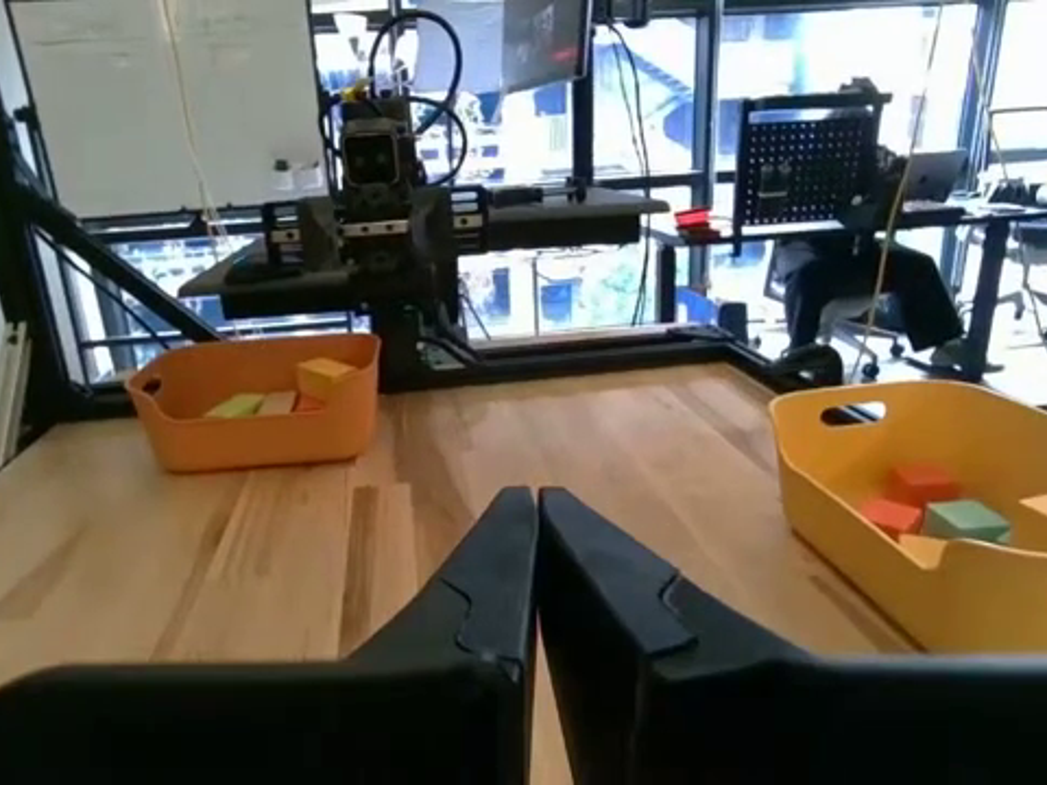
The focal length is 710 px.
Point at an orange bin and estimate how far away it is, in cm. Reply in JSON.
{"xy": [195, 373], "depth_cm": 67.2}
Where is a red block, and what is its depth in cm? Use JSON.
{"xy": [923, 487], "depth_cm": 43.7}
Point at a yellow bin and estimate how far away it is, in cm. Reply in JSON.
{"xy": [980, 598], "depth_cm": 30.3}
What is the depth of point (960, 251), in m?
3.146
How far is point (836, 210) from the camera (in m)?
2.300
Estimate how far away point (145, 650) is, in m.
0.378
